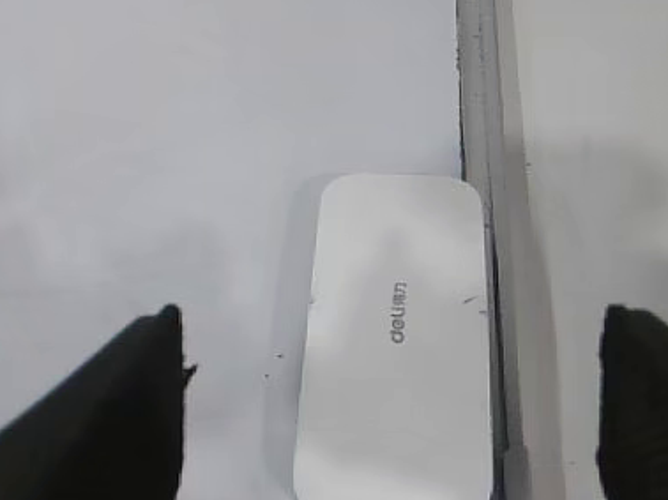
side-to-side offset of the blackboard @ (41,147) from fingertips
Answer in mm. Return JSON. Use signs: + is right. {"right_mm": -144}
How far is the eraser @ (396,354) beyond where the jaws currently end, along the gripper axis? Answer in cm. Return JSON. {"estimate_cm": 13.8}
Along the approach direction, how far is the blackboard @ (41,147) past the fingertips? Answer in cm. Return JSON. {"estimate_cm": 25.0}
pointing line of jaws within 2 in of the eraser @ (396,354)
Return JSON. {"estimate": false}
